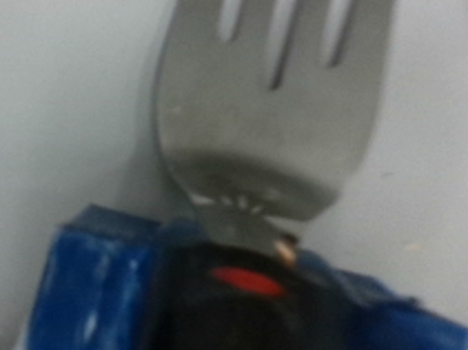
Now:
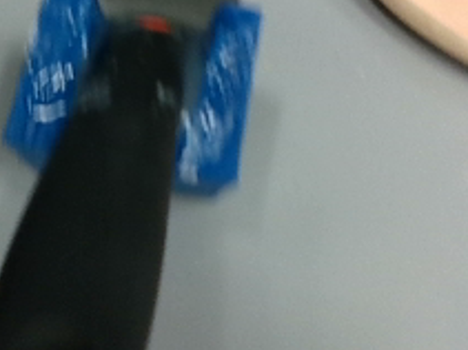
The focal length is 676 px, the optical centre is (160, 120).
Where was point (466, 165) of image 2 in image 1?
out of view
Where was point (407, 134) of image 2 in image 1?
out of view
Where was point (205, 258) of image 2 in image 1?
out of view
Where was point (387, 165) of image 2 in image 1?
out of view
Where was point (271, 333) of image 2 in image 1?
out of view
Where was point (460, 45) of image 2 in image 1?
out of view
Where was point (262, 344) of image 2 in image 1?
out of view
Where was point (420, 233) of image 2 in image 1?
out of view
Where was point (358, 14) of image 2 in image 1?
out of view
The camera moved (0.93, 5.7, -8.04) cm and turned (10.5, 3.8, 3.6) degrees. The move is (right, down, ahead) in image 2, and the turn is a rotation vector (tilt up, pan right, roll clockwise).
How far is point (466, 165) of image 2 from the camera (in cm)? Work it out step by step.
In image 1: out of view, so can't triangulate
Depth by eye ≈ 18.7 cm
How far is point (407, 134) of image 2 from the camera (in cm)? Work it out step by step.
In image 1: out of view, so can't triangulate
Depth by eye ≈ 19.1 cm
